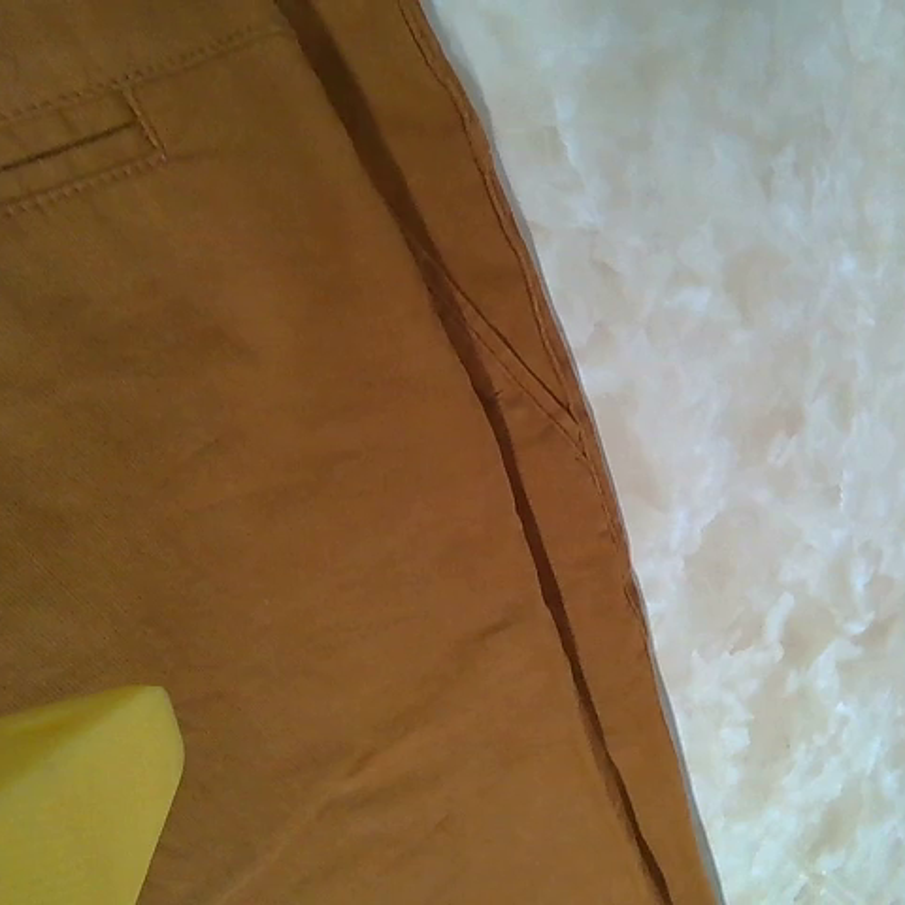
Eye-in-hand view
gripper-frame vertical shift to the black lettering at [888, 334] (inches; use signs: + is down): not in frame
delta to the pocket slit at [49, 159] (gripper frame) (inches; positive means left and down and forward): [+4.6, -2.3, +4.5]
